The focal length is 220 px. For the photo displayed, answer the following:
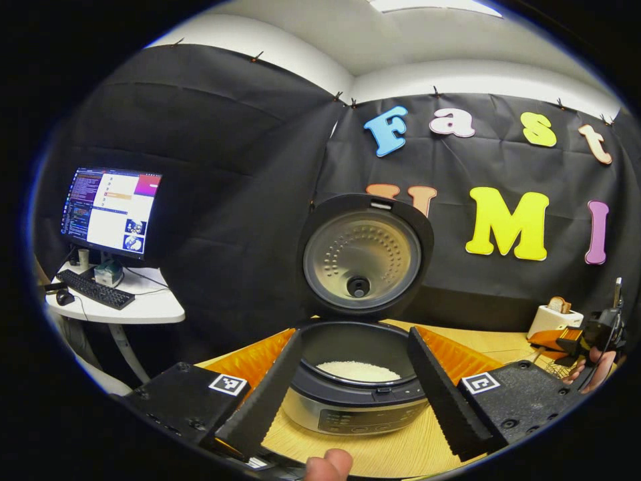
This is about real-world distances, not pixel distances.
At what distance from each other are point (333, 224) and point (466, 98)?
3.587 ft

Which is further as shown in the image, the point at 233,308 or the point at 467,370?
the point at 233,308

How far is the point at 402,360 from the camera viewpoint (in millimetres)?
267

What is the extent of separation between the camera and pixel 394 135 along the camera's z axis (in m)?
0.871

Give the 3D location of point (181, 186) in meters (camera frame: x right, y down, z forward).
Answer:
(-0.582, -0.246, 0.705)

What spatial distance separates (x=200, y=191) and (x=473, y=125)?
3.997 feet

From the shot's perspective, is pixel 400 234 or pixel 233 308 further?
pixel 233 308

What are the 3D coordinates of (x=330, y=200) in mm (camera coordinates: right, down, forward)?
(12, -58, 269)

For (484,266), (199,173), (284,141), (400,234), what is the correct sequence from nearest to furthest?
(400,234) < (484,266) < (199,173) < (284,141)

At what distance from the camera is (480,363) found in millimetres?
65

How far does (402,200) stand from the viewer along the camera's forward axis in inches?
31.59

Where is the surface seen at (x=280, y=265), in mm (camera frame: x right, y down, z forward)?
(-196, 134, 994)

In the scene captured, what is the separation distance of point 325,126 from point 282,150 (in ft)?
1.147

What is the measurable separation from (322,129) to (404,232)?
104.6 cm

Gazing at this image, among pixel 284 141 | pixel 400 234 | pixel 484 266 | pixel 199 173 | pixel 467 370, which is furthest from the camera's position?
pixel 284 141

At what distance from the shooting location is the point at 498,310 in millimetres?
523

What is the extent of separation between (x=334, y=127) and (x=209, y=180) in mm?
788

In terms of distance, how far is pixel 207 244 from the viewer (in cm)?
82.5

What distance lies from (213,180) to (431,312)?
3.488ft

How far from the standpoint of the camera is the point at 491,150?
0.567 m

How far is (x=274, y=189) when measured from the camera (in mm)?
951

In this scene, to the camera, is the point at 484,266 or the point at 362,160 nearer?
the point at 484,266

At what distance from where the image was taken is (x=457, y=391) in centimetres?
5.1
